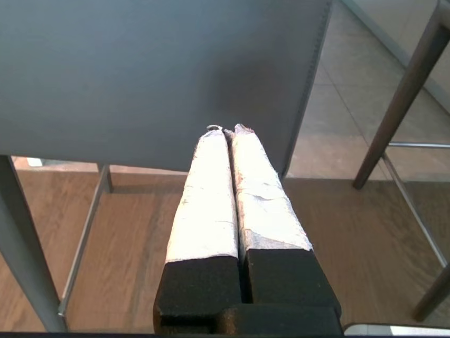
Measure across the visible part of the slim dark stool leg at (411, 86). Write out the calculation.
Actual size ≈ 49.3 cm
Opposite edges: (361, 188), (442, 25)
Size in the image = √((442 − 361)² + (188 − 25)²) = 182 px
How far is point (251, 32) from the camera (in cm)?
23.8
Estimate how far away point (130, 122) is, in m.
0.305
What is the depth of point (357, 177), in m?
1.050
